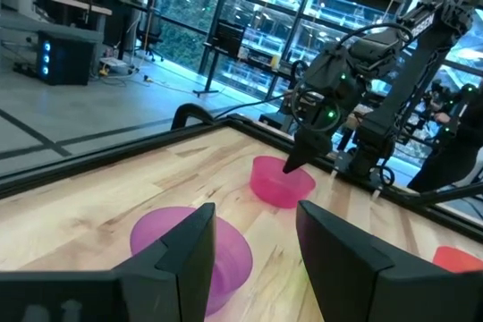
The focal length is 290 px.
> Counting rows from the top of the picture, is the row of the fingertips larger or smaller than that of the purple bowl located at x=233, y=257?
smaller
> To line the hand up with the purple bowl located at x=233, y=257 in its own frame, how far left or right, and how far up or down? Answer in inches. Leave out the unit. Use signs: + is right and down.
(-0.2, 5.7)
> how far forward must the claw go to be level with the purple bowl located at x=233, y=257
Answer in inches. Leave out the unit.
6.4
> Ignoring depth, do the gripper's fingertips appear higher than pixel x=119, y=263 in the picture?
yes
